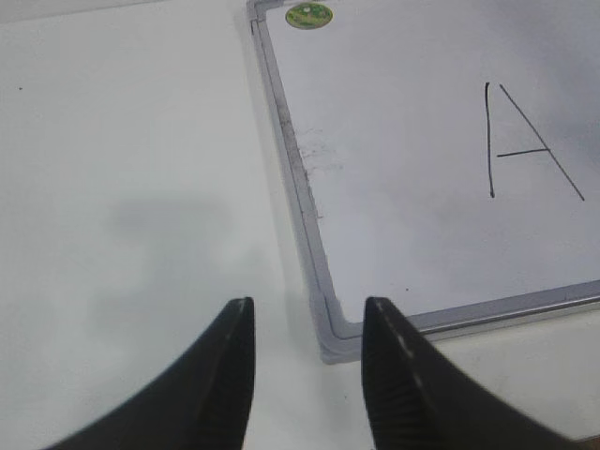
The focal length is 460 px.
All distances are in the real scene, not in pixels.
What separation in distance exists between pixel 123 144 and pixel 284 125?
6.60 inches

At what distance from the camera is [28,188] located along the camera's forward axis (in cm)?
45.0

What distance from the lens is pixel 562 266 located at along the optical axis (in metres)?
0.368

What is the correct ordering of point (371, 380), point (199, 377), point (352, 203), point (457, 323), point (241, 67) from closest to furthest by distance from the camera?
1. point (199, 377)
2. point (371, 380)
3. point (457, 323)
4. point (352, 203)
5. point (241, 67)

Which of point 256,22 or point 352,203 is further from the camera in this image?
point 256,22

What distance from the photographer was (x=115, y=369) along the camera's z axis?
1.120ft

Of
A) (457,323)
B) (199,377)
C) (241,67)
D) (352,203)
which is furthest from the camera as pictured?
(241,67)

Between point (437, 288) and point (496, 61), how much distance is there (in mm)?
299

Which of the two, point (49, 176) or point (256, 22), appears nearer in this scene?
point (49, 176)

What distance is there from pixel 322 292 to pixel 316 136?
6.88 inches

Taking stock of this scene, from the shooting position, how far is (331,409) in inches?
12.49

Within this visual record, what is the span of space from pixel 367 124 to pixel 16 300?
354mm

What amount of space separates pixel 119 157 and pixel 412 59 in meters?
0.340

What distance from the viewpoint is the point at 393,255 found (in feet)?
1.252

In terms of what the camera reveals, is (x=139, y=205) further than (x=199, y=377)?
Yes

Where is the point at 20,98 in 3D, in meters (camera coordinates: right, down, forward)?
(-0.318, -0.126, 0.530)

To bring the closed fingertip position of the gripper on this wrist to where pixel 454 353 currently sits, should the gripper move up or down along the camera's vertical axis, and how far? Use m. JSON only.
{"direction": "down", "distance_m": 0.069}

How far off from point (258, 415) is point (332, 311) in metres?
0.090

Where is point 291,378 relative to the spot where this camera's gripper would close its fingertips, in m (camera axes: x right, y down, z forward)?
(-0.009, 0.085, 0.211)

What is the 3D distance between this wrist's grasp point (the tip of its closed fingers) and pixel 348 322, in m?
0.238

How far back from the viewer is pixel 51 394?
33.3 centimetres

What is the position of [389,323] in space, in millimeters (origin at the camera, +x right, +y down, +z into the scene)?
(19, 25, 100)

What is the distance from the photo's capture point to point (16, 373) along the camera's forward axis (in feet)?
1.125

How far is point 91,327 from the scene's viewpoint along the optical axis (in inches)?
14.24

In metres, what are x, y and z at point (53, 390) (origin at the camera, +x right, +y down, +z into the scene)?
(-0.177, 0.130, 0.334)

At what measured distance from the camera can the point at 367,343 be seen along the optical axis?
0.110 m

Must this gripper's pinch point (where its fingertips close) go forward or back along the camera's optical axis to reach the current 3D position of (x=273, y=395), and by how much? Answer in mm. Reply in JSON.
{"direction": "forward", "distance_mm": 205}
